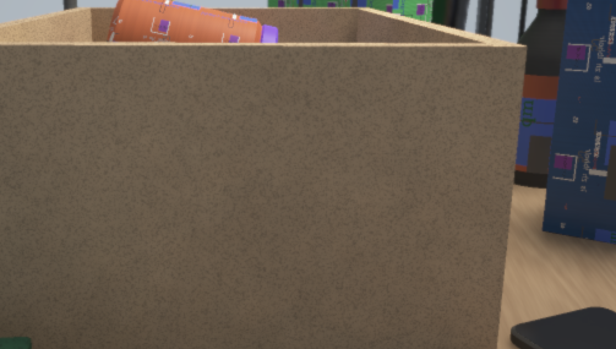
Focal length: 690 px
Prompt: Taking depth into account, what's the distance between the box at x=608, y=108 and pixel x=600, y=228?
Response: Roughly 9.5 cm

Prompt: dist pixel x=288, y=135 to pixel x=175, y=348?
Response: Roughly 12.9 cm

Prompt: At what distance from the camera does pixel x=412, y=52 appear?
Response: Roughly 33.4 cm

